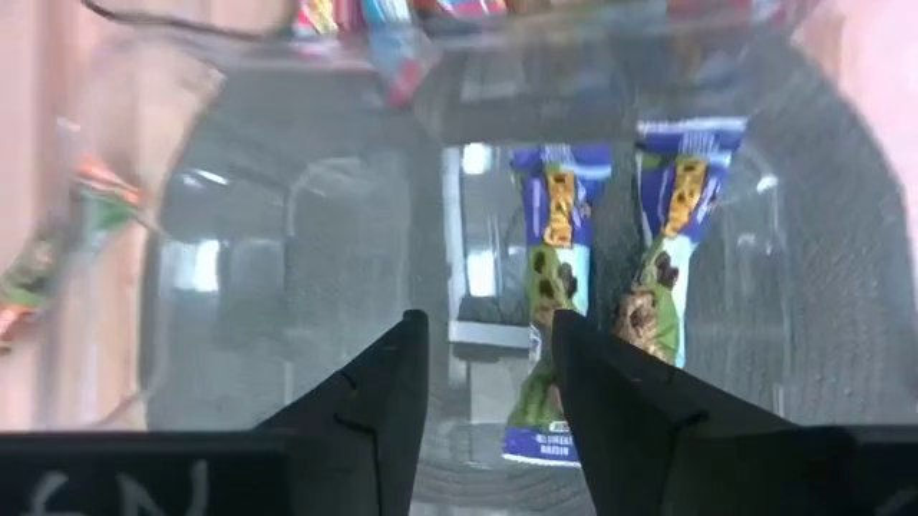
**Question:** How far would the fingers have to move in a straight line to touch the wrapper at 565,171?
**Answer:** 103 millimetres

